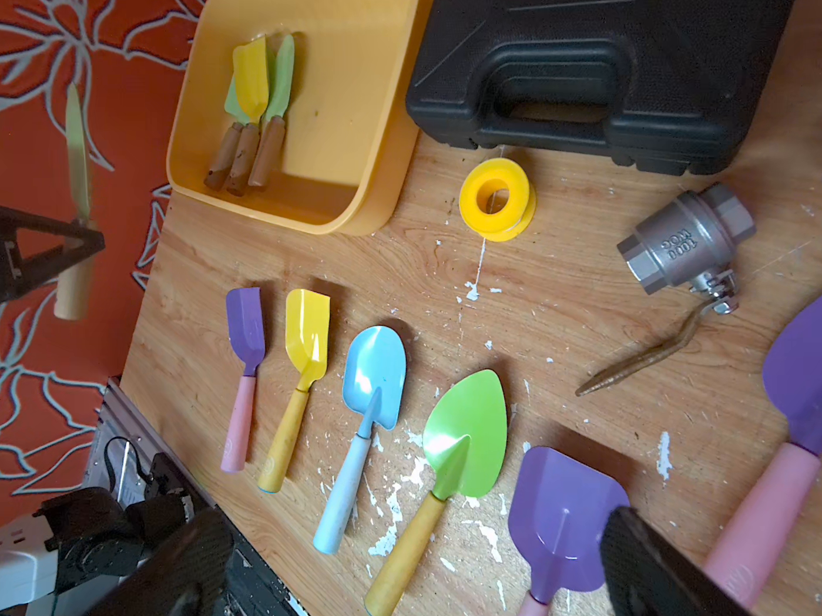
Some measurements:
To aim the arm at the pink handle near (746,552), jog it 7.0 in to the right and 4.6 in down.
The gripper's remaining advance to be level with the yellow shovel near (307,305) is 12.4 in.
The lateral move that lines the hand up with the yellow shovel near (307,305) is 4.7 in to the left.
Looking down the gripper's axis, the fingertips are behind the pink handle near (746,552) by 2.9 in.
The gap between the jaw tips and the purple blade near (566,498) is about 8.9 in.
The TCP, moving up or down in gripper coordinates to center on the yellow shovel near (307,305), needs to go 4.0 in down.
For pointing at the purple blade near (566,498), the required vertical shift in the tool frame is down.
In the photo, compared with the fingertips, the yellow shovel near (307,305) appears higher.
